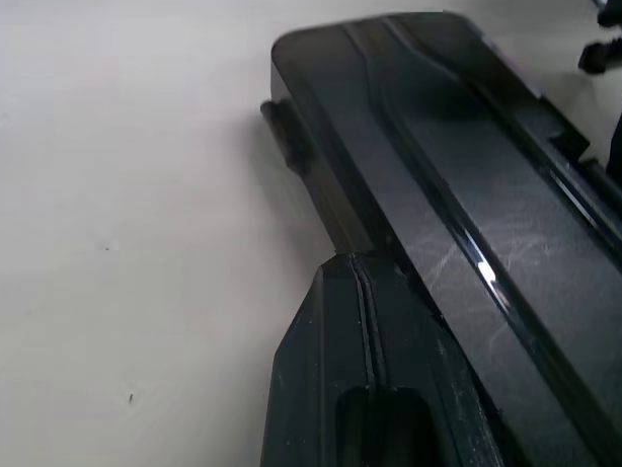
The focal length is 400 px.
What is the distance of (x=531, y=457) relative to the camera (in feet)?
0.221

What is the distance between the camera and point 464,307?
82mm

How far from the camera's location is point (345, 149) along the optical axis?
0.108 metres

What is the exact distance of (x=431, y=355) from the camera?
0.198 ft

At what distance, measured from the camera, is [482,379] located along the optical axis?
0.074 m

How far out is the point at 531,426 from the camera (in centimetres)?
7.0

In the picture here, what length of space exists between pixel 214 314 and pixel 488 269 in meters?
0.075

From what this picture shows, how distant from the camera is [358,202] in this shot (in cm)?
10.1

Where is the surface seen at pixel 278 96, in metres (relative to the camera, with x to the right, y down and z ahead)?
(-0.011, -0.046, 0.135)

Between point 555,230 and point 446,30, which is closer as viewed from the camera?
point 555,230

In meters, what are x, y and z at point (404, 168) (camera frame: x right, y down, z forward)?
(0.024, -0.017, 0.103)

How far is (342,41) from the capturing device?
0.438 feet

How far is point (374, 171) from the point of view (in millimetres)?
103

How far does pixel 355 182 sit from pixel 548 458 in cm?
6.9

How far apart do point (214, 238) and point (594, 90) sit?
0.191 m

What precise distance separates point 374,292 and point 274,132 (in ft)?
0.260

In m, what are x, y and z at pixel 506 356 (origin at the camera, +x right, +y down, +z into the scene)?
(0.037, 0.023, 0.076)

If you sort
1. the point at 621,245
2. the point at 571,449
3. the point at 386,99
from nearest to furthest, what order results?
the point at 571,449, the point at 621,245, the point at 386,99

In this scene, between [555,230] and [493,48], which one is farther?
[493,48]

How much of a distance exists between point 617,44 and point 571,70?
0.022 metres

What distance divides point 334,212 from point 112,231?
0.075 m

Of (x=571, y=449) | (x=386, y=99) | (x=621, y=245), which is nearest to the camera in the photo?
(x=571, y=449)

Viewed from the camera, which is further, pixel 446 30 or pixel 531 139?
pixel 446 30
